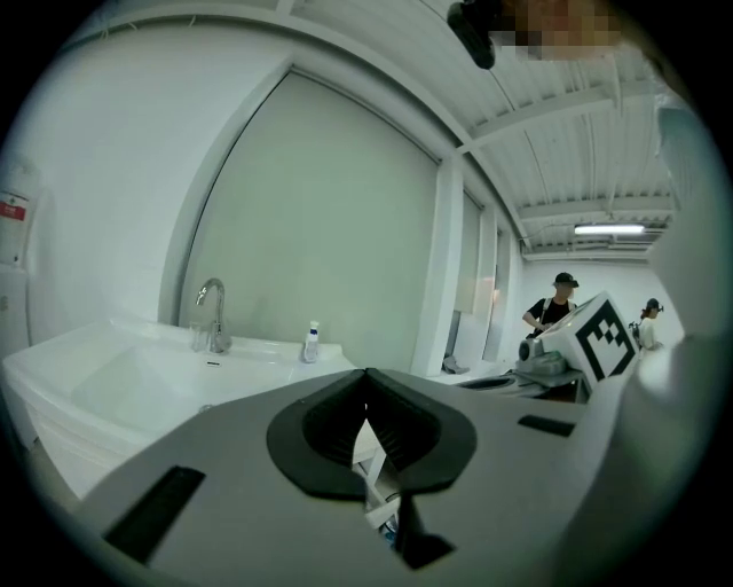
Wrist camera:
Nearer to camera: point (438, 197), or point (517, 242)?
point (438, 197)

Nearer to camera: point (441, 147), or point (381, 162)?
point (381, 162)

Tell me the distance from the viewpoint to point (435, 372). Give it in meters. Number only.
1.23

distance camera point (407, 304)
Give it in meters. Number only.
1.21

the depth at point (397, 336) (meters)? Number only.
1.19

